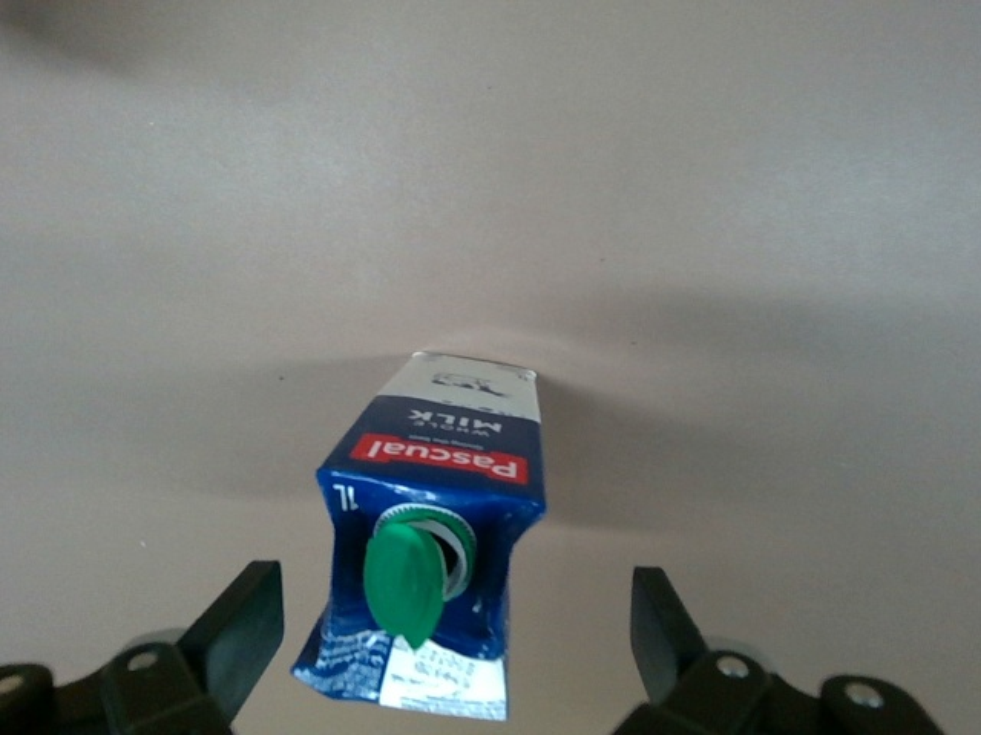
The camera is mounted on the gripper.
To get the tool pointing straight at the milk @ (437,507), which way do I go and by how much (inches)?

left 0.3 inches, then up 0.9 inches

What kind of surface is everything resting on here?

It's a plain, smooth, greyish-beige surface.

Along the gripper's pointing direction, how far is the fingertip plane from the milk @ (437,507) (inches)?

0.4 inches

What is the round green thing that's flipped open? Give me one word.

Cap

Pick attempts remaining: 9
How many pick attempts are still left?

9 pick attempts

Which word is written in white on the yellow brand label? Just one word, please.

Pascual (the label is red)

